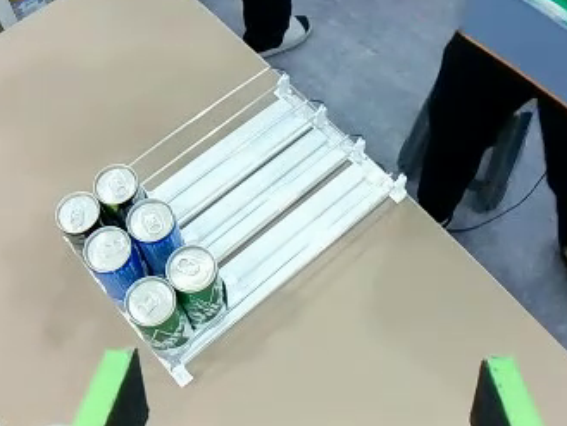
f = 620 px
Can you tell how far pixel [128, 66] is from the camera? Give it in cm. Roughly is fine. About 92 cm
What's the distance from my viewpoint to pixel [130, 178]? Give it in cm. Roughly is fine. About 69 cm
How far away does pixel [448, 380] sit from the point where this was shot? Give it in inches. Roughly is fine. About 27 in
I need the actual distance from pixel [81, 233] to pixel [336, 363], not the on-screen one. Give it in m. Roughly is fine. About 0.33 m
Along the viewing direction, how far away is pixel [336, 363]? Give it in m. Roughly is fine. About 0.71 m
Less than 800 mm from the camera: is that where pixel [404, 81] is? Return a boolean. False
